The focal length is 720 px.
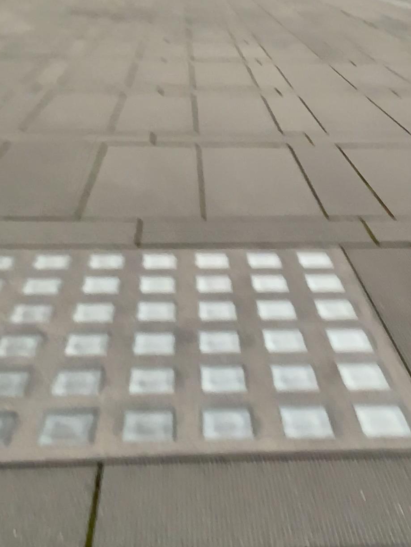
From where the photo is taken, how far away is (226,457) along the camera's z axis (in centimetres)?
224

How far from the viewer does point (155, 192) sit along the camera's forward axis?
4494 millimetres

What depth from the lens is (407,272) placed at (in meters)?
3.49

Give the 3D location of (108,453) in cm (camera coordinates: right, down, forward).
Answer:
(-30, 55, 225)

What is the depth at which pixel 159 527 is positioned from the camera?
2.00 metres

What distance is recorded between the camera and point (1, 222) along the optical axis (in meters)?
4.00

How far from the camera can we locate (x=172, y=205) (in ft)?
14.1

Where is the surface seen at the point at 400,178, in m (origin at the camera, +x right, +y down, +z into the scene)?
(1.31, -0.64, 4.74)

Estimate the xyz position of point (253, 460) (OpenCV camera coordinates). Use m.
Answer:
(0.15, 0.57, 2.23)

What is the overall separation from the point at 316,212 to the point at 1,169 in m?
2.14

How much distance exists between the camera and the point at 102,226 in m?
3.98

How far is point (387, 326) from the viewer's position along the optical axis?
300 cm

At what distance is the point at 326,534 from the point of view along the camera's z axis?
1.99 metres
